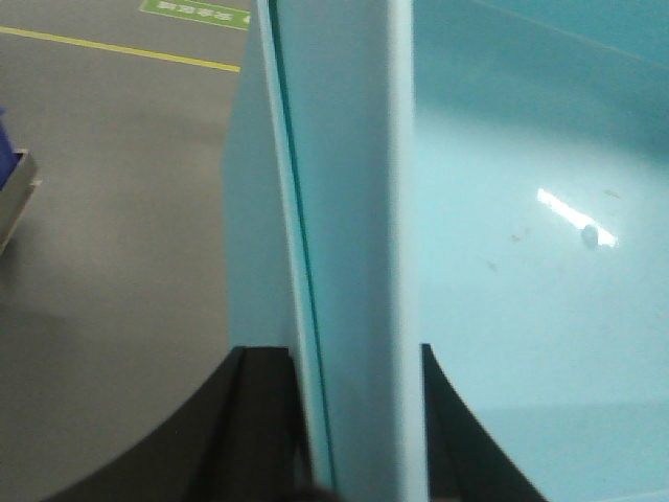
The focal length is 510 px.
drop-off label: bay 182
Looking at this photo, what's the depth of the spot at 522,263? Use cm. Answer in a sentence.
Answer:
In this image, the depth of the spot at 522,263 is roughly 20.6 centimetres.
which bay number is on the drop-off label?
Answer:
bay 182
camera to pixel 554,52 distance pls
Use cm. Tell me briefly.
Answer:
Pixel 554,52 is at a depth of 24.0 centimetres.
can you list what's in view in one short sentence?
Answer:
there's a large pale blue plastic container, black gripper fingers, a grey floor with a yellow line, a green label with pale writing, and part of a dark blue object at the left edge.
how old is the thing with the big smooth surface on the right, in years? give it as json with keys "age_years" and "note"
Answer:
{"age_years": null, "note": "can't tell its age from a photo"}
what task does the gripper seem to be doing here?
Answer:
it seems to be reaching around the edge of a pale blue container, maybe to grip it, though the photo doesn't make the goal certain.
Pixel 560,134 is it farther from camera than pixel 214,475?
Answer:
yes
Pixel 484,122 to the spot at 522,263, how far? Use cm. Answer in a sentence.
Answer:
Measured point to point, pixel 484,122 and the spot at 522,263 are 6.0 centimetres apart.
